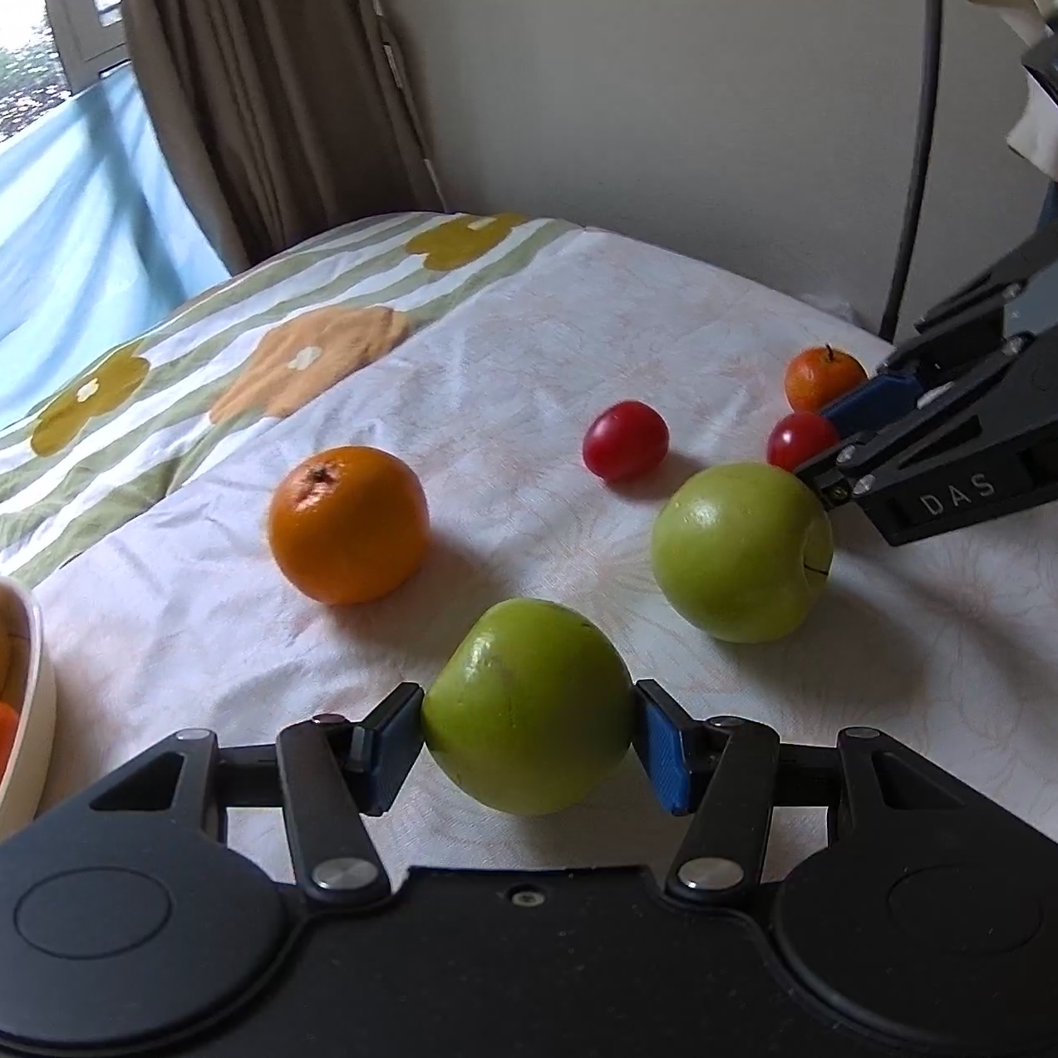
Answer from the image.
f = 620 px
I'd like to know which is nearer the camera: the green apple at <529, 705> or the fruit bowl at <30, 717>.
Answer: The green apple is closer to the camera.
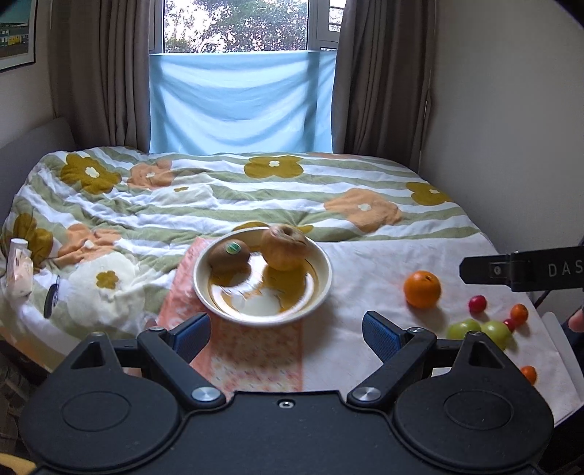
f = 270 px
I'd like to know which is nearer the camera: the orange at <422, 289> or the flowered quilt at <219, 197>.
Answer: The orange is closer to the camera.
